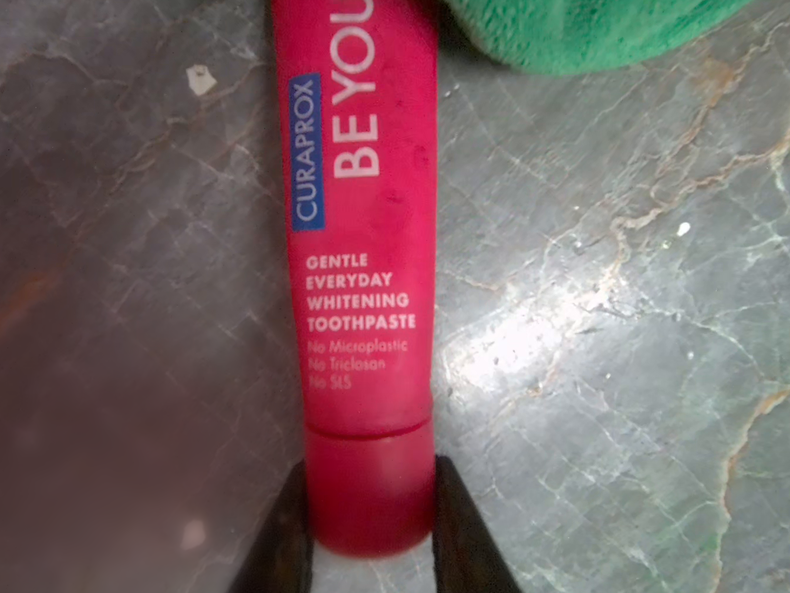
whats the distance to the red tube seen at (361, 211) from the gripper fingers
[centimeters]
approx. 6.0cm

